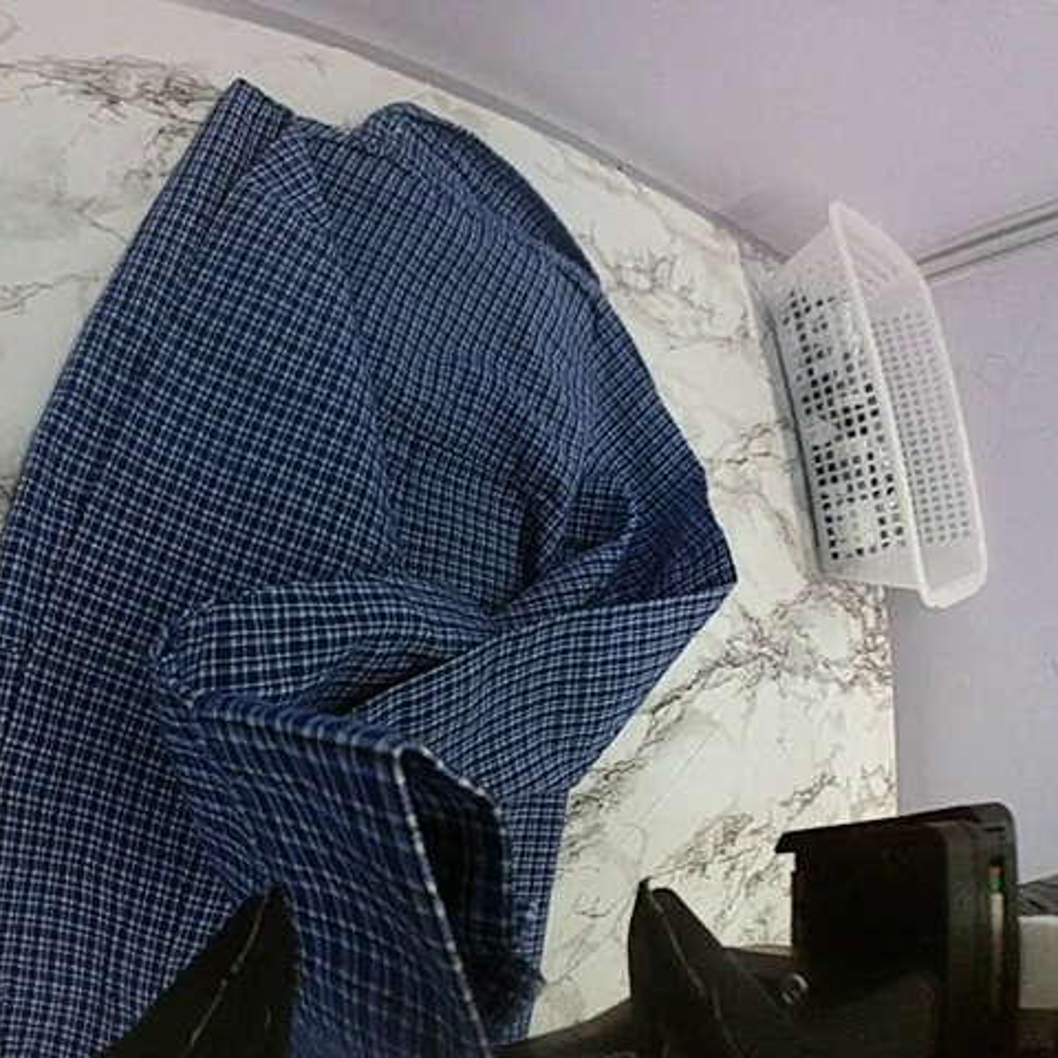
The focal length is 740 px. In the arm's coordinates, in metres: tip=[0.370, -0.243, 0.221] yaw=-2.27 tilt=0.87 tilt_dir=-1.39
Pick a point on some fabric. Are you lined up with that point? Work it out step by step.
Fabric: at (360, 545)
Spot straight below the gripper: (140, 780)
Error right in the picture ≈ 0.084 m
Error up in the picture ≈ 0.094 m
Picture right, in the arm's axes = (cos(yaw), sin(yaw)) = (cos(-2.27), sin(-2.27)) = (-0.644, -0.765)
Picture up, in the arm's axes = (-sin(yaw), cos(yaw)) = (0.765, -0.644)
Move = error right * picture right + error up * picture up = 0.084 * (-0.644, -0.765) + 0.094 * (0.765, -0.644) = (0.018, -0.125) m
New position = tip + move = (0.370, -0.243) + (0.018, -0.125) = (0.388, -0.368) m
Length of the move = sqrt(0.018^2 + (-0.125)^2) = 0.126 m
Lined up (within 0.02 m)? 0.126 >= 0.02, so no
